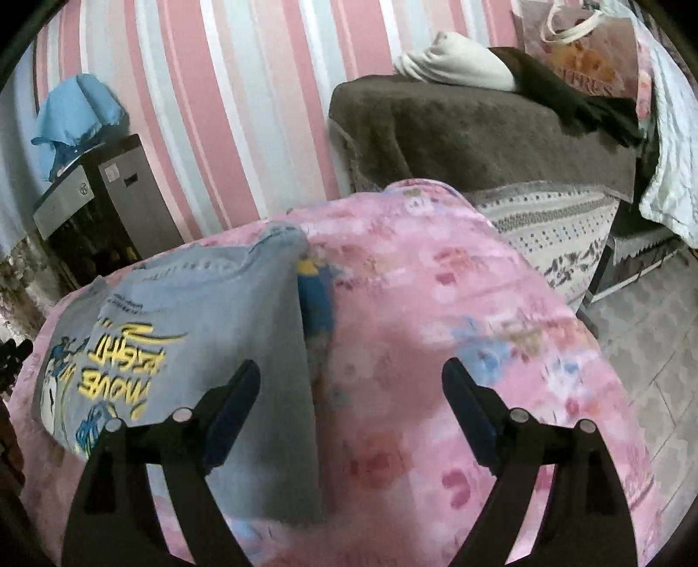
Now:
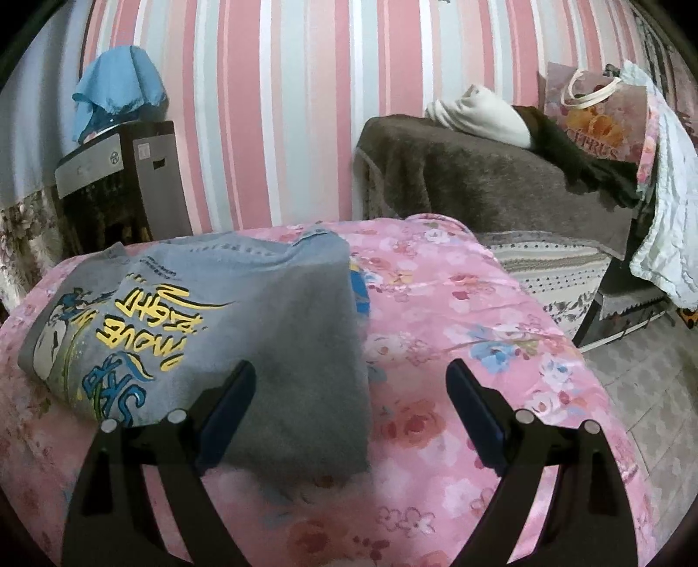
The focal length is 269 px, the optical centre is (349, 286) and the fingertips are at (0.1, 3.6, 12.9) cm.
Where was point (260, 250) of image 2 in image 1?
[219, 262]
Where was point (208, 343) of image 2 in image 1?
[170, 382]
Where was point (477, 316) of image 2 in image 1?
[466, 306]
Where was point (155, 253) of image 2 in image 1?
[119, 290]
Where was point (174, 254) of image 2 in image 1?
[138, 285]
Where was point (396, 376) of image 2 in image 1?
[361, 402]
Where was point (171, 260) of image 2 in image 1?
[136, 293]
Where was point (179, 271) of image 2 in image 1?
[145, 303]
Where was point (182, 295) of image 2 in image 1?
[146, 332]
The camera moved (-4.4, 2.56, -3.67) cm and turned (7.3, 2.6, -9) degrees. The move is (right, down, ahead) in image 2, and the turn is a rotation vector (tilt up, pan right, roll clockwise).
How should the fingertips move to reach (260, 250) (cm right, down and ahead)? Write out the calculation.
In image 1: (219, 262)
Lens distortion: too large to triangulate
Depth: about 28.5 cm
Right of the camera: about -9.9 cm
Down from the camera: about -4.0 cm
Offset = (right, down, depth) - fingertips = (-9.9, -4.0, 28.5) - (0.1, 3.6, 12.9) = (-10.0, -7.6, 15.6) cm
Between the fingers? no
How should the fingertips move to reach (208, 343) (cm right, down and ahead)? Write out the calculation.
In image 1: (170, 382)
Lens distortion: too large to triangulate
Depth: about 16.3 cm
Right of the camera: about -9.7 cm
Down from the camera: about 3.9 cm
Offset = (right, down, depth) - fingertips = (-9.7, 3.9, 16.3) - (0.1, 3.6, 12.9) = (-9.8, 0.3, 3.4) cm
Between the fingers? no
